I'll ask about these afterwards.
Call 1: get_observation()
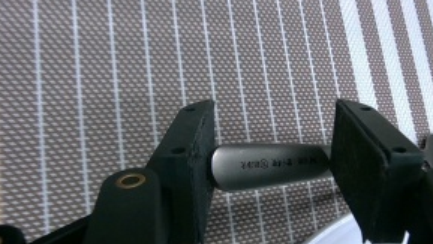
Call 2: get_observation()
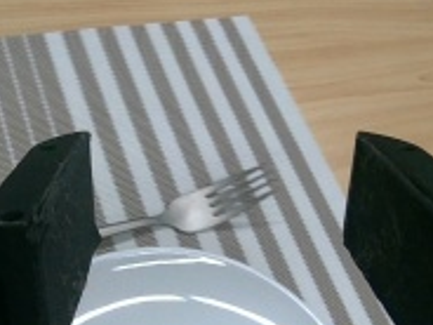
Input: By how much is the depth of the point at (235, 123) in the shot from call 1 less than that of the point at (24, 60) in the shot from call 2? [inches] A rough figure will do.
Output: 7in.
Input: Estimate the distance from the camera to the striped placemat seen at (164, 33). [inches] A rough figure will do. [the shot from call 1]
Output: 6in.
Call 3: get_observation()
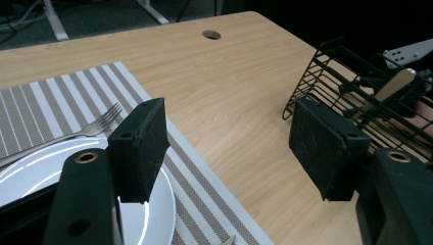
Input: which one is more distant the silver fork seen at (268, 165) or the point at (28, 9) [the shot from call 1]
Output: The point at (28, 9).
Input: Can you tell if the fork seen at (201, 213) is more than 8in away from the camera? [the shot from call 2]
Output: Yes.
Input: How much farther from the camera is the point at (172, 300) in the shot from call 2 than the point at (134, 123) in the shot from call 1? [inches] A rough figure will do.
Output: 5in.
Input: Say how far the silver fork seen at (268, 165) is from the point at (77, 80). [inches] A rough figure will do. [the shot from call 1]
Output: 3in.
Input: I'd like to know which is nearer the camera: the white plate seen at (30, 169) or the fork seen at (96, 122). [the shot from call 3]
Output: The white plate.
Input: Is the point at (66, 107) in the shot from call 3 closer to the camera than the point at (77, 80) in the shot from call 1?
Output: No.
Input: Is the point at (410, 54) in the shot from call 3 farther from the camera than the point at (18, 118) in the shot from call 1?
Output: Yes.
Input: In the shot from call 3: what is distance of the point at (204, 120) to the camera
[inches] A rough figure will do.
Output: 15in.
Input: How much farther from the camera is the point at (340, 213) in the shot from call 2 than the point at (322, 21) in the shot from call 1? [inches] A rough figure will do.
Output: 6in.
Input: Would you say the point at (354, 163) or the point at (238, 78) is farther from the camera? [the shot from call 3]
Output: The point at (238, 78).
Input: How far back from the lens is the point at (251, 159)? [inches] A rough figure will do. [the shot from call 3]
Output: 13in.
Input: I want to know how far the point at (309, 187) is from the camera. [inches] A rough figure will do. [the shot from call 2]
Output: 13in.
